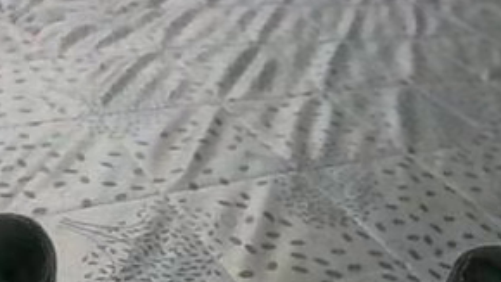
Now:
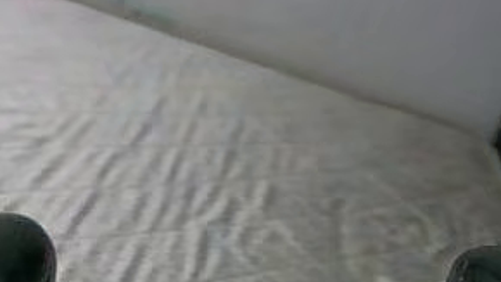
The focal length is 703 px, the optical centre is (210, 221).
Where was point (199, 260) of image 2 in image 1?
[419, 23]
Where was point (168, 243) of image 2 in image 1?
[383, 11]
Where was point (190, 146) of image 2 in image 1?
out of view
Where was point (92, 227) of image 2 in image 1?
out of view
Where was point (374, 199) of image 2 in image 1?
out of view
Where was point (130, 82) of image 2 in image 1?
out of view
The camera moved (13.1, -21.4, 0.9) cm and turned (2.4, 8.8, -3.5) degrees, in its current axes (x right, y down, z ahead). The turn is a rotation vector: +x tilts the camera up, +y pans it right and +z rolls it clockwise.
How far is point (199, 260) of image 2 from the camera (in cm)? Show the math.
In image 1: (419, 23)
Lens distortion: small
Corrected for the turn = (419, 23) rotated by (-2.4, -8.8, 3.5) degrees = (314, 70)
Shift in y = 70 - 260 = -190 px
Pixels from centre = 70 - 221 = -151 px
Depth = (focal length × move down - pixels from centre × move ahead) / shift = (703 × (-21.4) - (-151) × 0.9) / (-190) = (-15044.2 - (-135.9)) / (-190) = -14908.3 / (-190) = 78.5 cm
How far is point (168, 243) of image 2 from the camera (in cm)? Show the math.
In image 1: (383, 11)
Lens distortion: small
Corrected for the turn = (383, 11) rotated by (-2.4, -8.8, 3.5) degrees = (282, 55)
Shift in y = 55 - 243 = -188 px
Pixels from centre = 55 - 221 = -166 px
Depth = (focal length × move down - pixels from centre × move ahead) / shift = (703 × (-21.4) - (-166) × 0.9) / (-188) = (-15044.2 - (-149.4)) / (-188) = -14894.8 / (-188) = 79.2 cm
